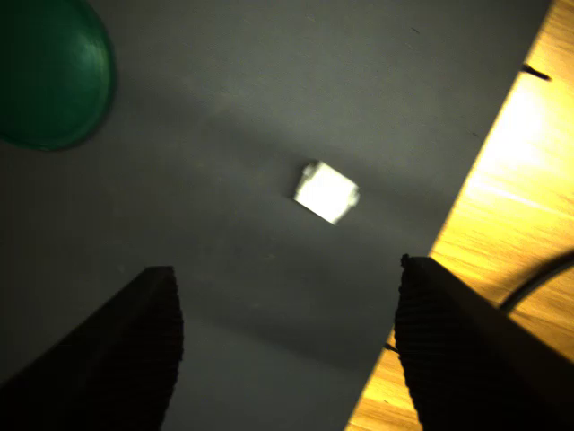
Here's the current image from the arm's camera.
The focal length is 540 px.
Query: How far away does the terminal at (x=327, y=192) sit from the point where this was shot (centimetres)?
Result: It's about 25.2 cm away.
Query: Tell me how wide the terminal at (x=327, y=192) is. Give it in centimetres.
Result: Around 2.8 cm across.
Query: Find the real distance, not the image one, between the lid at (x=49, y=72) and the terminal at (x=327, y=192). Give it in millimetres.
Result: Roughly 137 mm in a straight line.
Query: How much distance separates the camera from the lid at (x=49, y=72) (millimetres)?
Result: The depth is 248 mm.
